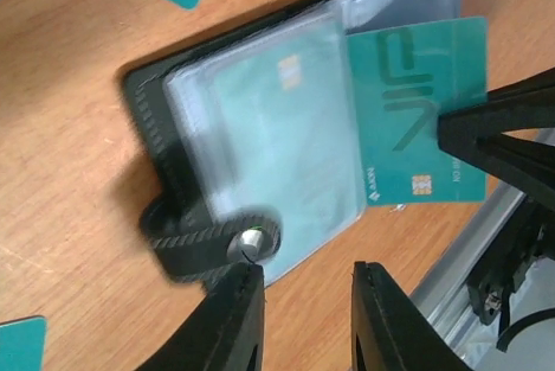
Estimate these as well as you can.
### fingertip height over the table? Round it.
Roughly 3 inches

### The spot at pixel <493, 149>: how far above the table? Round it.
Roughly 2 inches

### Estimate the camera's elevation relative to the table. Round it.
Roughly 5 inches

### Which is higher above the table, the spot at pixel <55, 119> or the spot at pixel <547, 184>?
The spot at pixel <547, 184>

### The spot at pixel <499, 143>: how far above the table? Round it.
Roughly 2 inches

